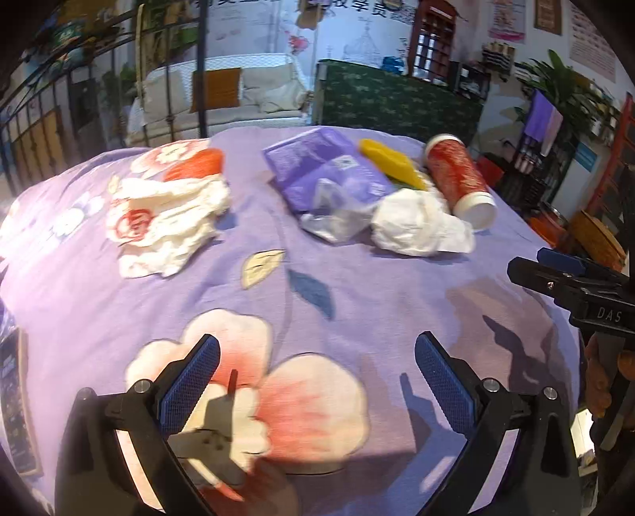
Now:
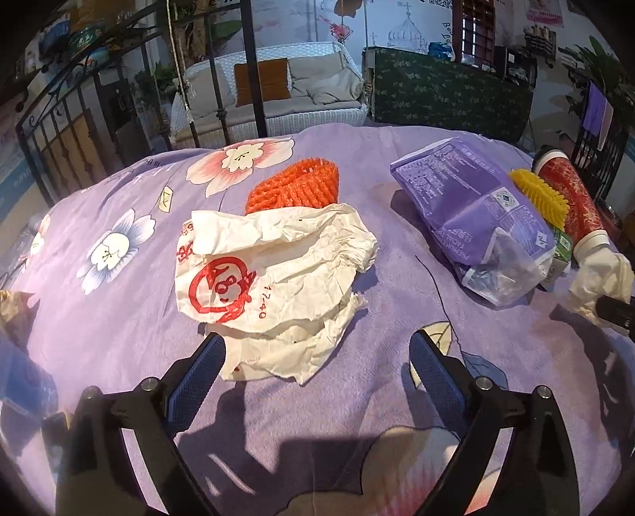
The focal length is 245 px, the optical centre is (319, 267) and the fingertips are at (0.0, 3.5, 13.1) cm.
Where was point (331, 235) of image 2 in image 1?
[204, 193]
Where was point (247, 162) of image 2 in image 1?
[174, 156]
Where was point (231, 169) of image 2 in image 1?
[162, 161]
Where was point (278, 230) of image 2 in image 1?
[169, 189]
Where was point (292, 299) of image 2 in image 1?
[169, 227]
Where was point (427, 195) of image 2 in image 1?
[285, 168]
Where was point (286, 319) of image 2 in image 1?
[163, 237]
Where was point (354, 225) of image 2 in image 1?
[220, 186]
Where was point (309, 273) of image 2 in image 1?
[182, 213]
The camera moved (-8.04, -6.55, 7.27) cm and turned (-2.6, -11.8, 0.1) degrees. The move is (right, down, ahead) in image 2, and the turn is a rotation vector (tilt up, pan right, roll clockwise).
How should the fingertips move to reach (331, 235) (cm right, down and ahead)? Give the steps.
Same point in image 1: (204, 193)
Lens distortion: too large to triangulate
Estimated depth ≈ 16.2 cm
Right of the camera = (x - centre x) · depth / focal length = (331 - 319) · 16.2 / 245 = 0.8 cm
Down from the camera = (y - centre y) · depth / focal length = (235 - 267) · 16.2 / 245 = -2.1 cm
Offset = (right, down, depth) - fingertips = (0.8, -2.1, 16.2) - (0.0, 3.5, 13.1) = (0.8, -5.6, 3.1) cm
If I closed now, would that point be between the fingertips? no
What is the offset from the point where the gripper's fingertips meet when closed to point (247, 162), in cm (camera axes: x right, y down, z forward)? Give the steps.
Same point in image 1: (174, 156)
Lens distortion: too large to triangulate
Estimated depth ≈ 29.5 cm
Right of the camera ≈ -9.6 cm
Down from the camera ≈ -13.9 cm
Offset = (right, down, depth) - fingertips = (-9.6, -13.9, 29.5) - (0.0, 3.5, 13.1) = (-9.6, -17.4, 16.4) cm
If I closed now, would that point be between the fingertips? no
